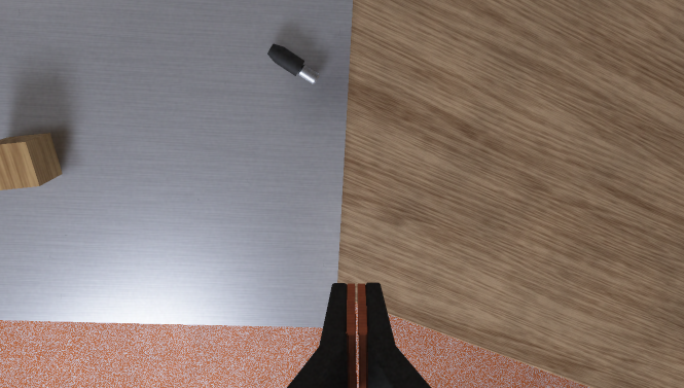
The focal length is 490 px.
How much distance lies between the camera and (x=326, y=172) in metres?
0.381

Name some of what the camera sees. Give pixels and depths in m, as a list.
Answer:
- block (21,162): 0.340 m
- plug (292,63): 0.343 m

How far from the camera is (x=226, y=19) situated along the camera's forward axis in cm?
34.5

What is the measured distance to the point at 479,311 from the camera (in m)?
0.425

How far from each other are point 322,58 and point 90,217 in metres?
0.218

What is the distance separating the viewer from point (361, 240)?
401mm

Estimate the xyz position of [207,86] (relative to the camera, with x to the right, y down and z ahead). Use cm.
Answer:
(-9.7, -7.7, 35.9)

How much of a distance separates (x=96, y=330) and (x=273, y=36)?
107.9cm

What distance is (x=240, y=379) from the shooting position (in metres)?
1.234

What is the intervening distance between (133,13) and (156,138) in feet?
0.284

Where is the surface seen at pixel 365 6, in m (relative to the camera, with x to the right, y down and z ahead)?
(0.017, -0.131, 0.346)

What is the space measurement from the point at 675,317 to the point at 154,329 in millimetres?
1078

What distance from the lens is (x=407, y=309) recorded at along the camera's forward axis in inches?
16.62

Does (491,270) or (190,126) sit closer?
(190,126)

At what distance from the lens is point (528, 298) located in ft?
1.387

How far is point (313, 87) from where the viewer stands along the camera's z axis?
14.22 inches
